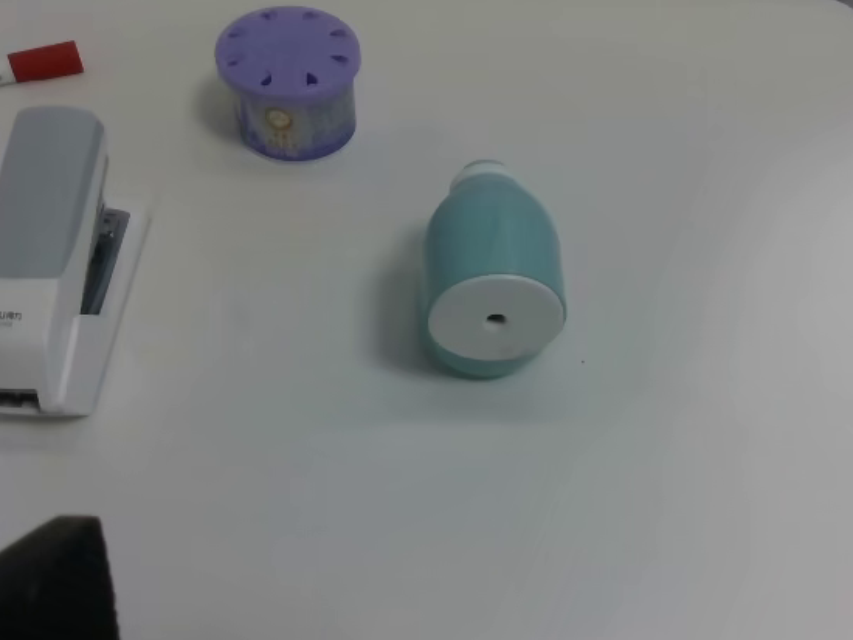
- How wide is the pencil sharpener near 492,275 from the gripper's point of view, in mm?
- 59 mm
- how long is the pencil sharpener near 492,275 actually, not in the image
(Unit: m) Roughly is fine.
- 0.10 m
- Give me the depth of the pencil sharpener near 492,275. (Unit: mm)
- 371 mm
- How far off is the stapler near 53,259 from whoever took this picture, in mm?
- 390 mm
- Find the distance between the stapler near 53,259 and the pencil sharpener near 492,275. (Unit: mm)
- 182 mm
